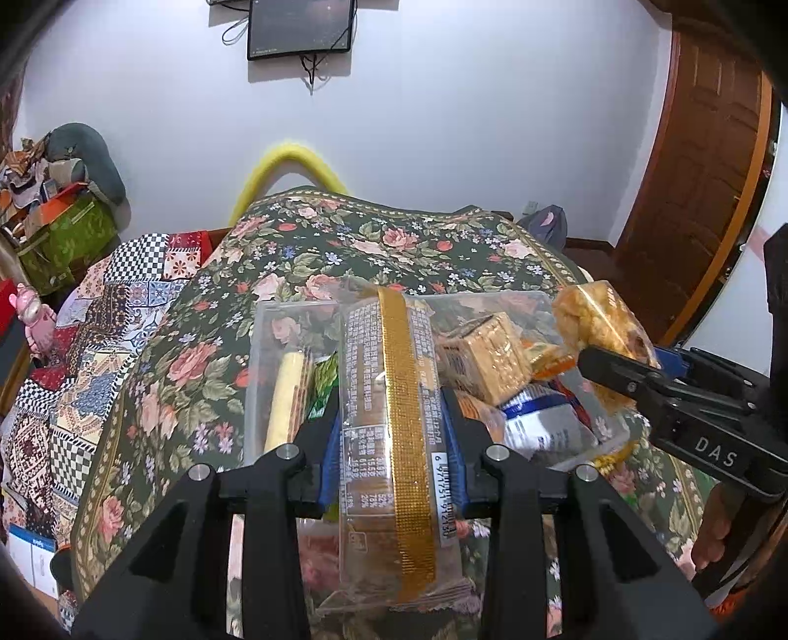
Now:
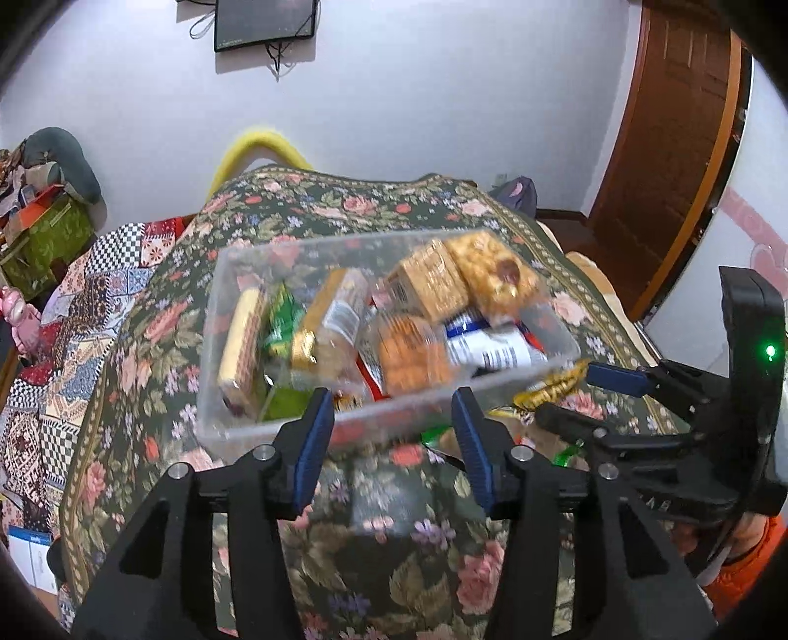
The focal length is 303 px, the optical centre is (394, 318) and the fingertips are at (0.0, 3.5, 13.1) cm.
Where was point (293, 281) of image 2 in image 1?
[333, 329]
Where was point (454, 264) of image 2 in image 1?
[519, 341]
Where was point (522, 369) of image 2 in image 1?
[574, 452]
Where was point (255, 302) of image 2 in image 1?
[300, 370]
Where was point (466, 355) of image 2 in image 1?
[522, 439]
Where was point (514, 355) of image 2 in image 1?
[567, 437]
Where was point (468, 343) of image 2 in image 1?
[524, 425]
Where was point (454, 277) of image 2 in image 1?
[519, 356]
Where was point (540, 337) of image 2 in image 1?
[591, 414]
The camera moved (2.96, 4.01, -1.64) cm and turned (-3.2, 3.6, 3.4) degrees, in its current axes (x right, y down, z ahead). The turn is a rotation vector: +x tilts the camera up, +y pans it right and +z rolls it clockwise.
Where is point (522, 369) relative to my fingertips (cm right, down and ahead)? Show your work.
In image 1: (574, 452)
Lens distortion: too large to triangulate
Estimated depth ≈ 17.8 cm
Right of the camera ≈ 8.1 cm
Down from the camera ≈ 3.3 cm
From the fingertips = (right, down, depth) - fingertips = (8.1, 3.3, 17.8) - (0.0, 3.5, 13.1) = (8.1, -0.2, 4.7) cm
Between the fingers? no
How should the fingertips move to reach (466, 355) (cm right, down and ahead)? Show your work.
In image 1: (522, 439)
Lens distortion: too large to triangulate
Estimated depth ≈ 20.8 cm
Right of the camera = (x - centre x) × depth / focal length = (466 - 394) × 20.8 / 303 = 4.9 cm
Down from the camera = (y - centre y) × depth / focal length = (355 - 318) × 20.8 / 303 = 2.5 cm
From the fingertips = (right, down, depth) - fingertips = (4.9, 2.5, 20.8) - (0.0, 3.5, 13.1) = (4.9, -1.0, 7.7) cm
Between the fingers? no
